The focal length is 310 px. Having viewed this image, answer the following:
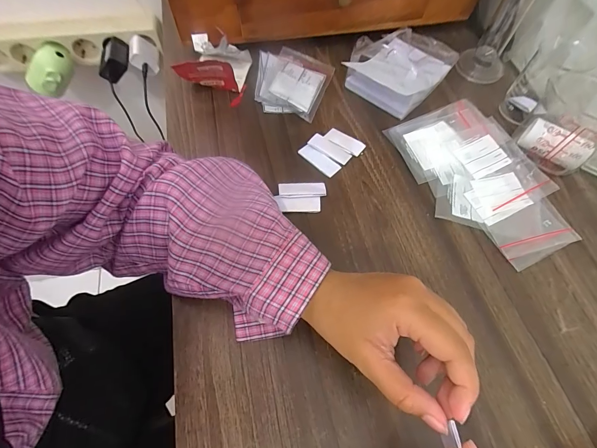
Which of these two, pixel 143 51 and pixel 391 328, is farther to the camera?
pixel 143 51

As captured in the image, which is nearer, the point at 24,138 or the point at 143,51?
the point at 24,138

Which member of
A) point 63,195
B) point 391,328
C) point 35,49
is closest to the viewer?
point 391,328

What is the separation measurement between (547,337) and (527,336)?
0.052ft

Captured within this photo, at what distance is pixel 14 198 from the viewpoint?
183mm

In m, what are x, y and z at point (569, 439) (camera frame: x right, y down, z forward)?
(0.191, 0.151, 0.221)

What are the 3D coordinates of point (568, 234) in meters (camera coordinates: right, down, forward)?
(0.243, 0.010, 0.283)

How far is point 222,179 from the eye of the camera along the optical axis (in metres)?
0.262

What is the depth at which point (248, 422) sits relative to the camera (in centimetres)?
22.3

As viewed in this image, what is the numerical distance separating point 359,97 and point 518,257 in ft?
0.801

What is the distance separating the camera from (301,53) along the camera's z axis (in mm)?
393

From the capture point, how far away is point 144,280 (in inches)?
19.41

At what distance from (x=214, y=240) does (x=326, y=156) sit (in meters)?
0.162

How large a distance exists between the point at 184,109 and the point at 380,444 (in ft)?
1.239

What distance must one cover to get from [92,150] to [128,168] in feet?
0.081

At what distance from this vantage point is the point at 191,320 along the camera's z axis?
258mm

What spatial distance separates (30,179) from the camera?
7.51 inches

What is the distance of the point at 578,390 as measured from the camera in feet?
0.772

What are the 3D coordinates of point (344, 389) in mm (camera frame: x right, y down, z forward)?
(35, 123, 234)

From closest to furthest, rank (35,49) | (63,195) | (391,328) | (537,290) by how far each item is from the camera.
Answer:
(391,328) → (63,195) → (537,290) → (35,49)

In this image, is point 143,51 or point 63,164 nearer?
point 63,164

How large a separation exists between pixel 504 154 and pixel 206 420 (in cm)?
37.2

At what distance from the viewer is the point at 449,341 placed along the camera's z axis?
162 mm
